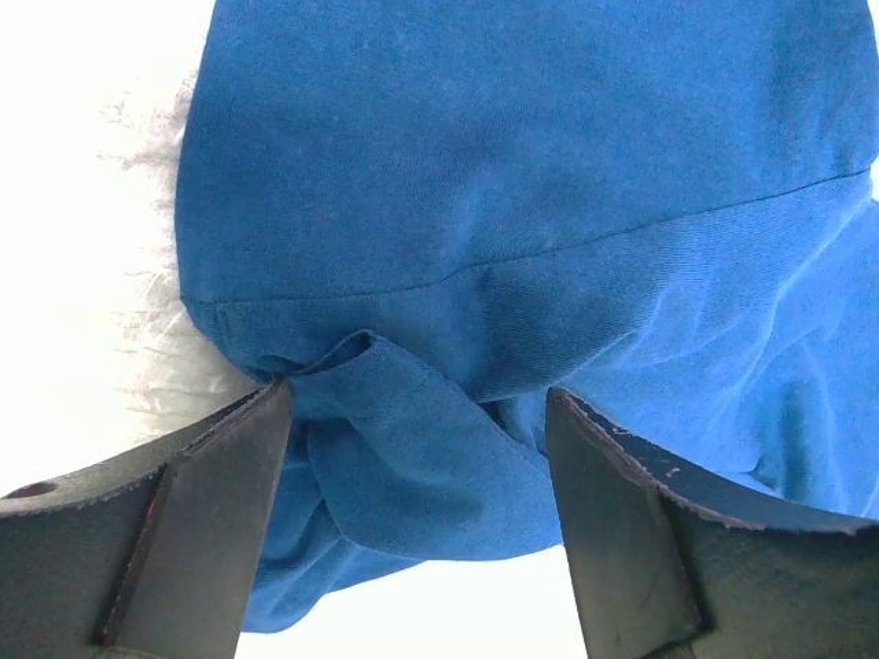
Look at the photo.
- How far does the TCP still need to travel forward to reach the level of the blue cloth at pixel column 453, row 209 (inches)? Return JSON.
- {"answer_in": 1.8}
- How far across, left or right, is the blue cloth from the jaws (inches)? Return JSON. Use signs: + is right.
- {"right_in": 0.4}
